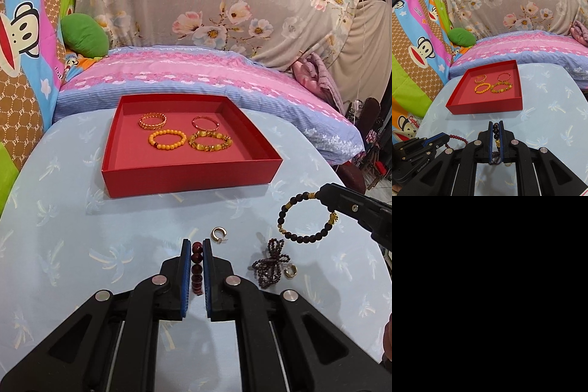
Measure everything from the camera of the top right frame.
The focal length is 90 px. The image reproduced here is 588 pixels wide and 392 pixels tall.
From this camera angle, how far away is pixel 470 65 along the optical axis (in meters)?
0.546

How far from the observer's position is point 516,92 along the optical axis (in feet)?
0.989

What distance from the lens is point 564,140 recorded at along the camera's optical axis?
0.484 feet

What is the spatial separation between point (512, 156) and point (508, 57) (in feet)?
1.601

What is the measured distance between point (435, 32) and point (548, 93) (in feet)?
2.856

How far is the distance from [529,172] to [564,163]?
173mm

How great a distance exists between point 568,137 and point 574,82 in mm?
234

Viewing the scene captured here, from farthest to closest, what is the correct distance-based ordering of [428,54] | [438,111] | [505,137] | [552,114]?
1. [428,54]
2. [438,111]
3. [552,114]
4. [505,137]

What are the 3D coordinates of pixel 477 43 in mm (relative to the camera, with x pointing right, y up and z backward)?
(-156, 668, -995)

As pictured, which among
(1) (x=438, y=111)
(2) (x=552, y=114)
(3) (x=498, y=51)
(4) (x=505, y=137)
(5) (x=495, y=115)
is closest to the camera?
(4) (x=505, y=137)

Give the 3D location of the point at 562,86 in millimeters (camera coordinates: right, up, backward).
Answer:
(252, 43, -253)

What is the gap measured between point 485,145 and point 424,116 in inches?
18.95

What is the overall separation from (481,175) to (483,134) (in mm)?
151

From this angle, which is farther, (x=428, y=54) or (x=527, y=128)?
(x=428, y=54)

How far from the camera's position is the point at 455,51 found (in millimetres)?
766

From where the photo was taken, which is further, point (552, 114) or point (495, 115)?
point (495, 115)

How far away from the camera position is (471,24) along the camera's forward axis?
913mm

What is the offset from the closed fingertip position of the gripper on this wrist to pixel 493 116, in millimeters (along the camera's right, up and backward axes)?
(1, -11, -137)

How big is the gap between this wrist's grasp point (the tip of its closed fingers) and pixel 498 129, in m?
0.010

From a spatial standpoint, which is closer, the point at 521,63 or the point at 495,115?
the point at 495,115

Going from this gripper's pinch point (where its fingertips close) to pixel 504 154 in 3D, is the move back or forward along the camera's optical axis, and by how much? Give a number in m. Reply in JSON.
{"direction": "back", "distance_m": 0.062}

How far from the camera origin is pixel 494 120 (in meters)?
0.252

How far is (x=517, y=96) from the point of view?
288mm

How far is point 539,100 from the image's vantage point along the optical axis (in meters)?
0.250

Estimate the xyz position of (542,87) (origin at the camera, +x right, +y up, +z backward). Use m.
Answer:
(0.177, 0.038, -0.281)

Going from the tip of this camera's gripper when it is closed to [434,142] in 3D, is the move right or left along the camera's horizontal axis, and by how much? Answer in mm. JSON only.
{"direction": "left", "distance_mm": 112}

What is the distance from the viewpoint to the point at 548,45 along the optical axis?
0.484 m
